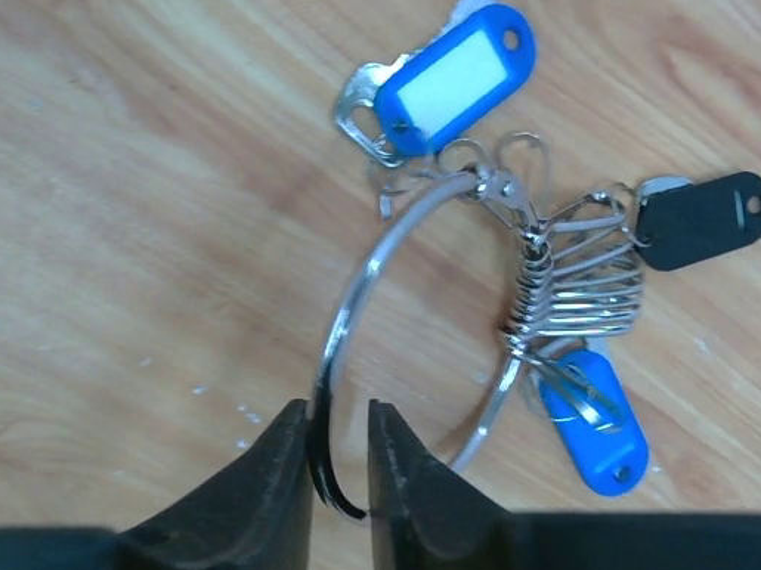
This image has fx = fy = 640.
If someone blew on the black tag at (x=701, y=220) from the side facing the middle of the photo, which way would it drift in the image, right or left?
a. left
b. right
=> b
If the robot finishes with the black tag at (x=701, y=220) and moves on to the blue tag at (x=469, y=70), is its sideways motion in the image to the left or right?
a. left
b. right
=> a
